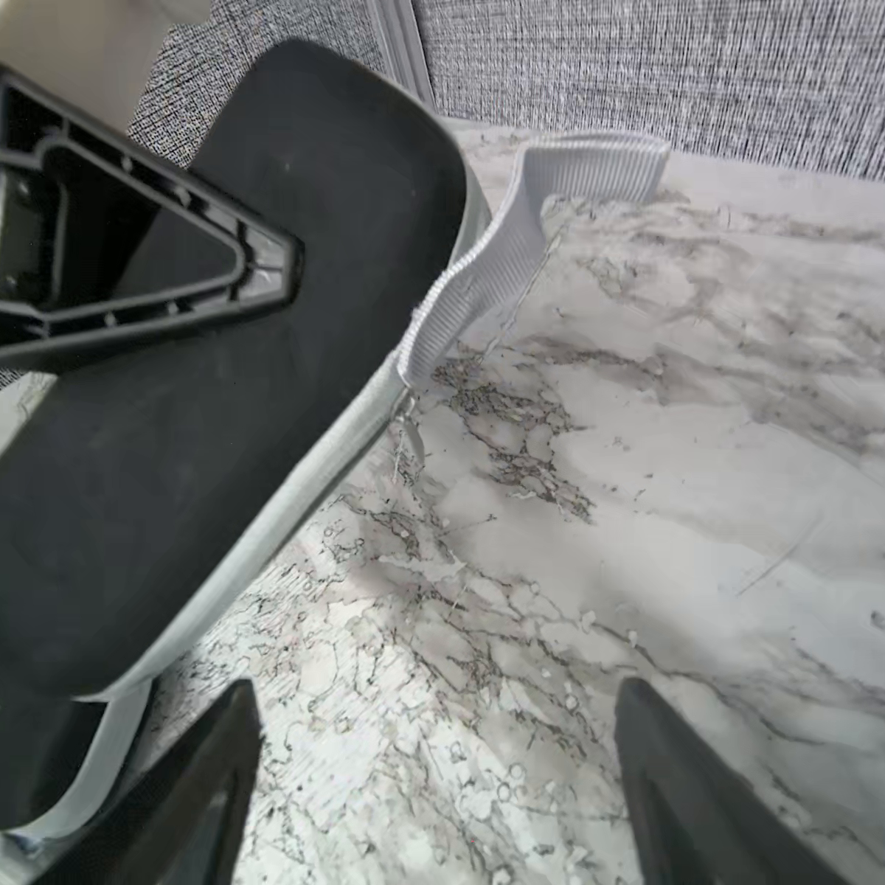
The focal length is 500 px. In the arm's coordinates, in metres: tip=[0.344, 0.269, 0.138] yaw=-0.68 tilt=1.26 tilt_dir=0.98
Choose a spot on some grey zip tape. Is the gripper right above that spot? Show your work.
Grey zip tape: at (509, 262)
Where the gripper would land: (531, 829)
Error right in the image ≈ 0.027 m (measured in the arm's xy plane; from this camera angle, the point appears left of the landing spot)
Error up in the image ≈ 0.077 m
Image right, in the arm's axes = (cos(yaw), sin(yaw)) = (cos(-0.68), sin(-0.68)) = (0.778, -0.629)
Image up, in the arm's axes = (-sin(yaw), cos(yaw)) = (0.629, 0.778)
Move = error right · image right + error up · image up = 0.027 · (0.778, -0.629) + 0.077 · (0.629, 0.778) = (0.069, 0.043) m
New position = tip + move = (0.344, 0.269) + (0.069, 0.043) = (0.413, 0.312) m
Length of the move = √(0.069² + 0.043²) = 0.081 m
Lined up (within 0.02 m)? 0.081 ≥ 0.02, so no
